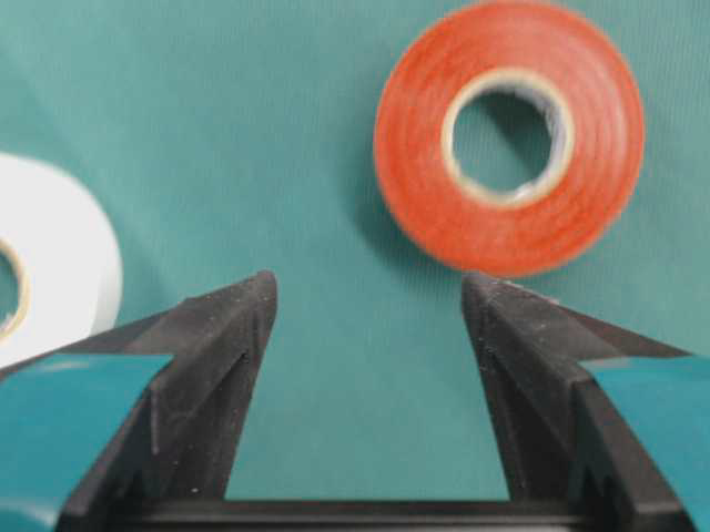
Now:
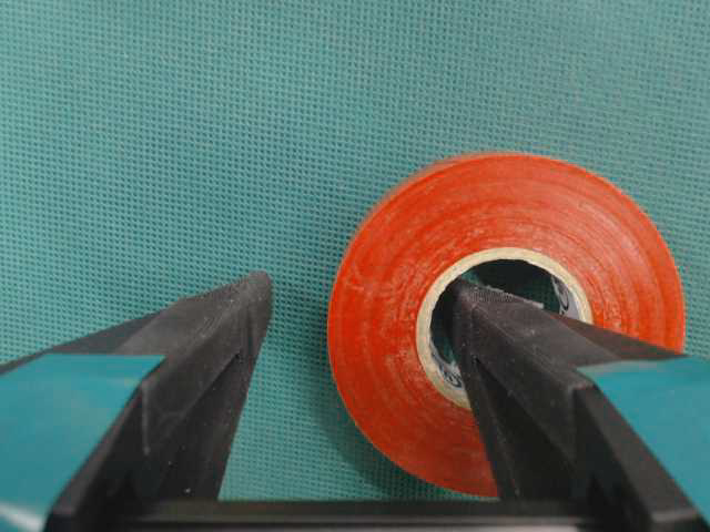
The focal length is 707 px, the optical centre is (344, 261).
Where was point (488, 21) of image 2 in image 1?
out of view
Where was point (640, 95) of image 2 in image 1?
out of view
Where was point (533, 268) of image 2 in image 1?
[523, 103]
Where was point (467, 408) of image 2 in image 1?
moved
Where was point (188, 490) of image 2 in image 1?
on the gripper
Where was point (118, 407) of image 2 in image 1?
on the gripper
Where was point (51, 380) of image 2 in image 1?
on the gripper
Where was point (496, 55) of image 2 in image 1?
out of view
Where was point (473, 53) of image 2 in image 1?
out of view
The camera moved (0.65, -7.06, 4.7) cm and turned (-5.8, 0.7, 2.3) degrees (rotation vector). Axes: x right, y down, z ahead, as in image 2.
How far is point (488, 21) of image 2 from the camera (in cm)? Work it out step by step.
Same point in image 1: out of view, so can't triangulate
Depth by eye ≈ 15.3 cm
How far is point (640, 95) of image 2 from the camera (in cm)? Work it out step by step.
Same point in image 1: out of view, so can't triangulate
Depth by eye ≈ 15.3 cm
